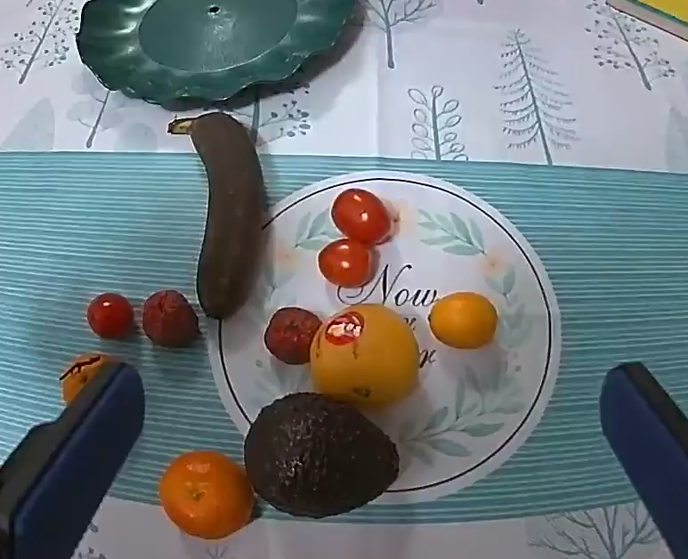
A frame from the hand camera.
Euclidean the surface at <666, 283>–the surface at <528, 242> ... 4.0 inches
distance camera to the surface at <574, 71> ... 15.6 inches
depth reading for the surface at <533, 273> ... 12.7 inches
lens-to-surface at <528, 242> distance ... 13.0 inches
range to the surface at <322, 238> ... 13.1 inches
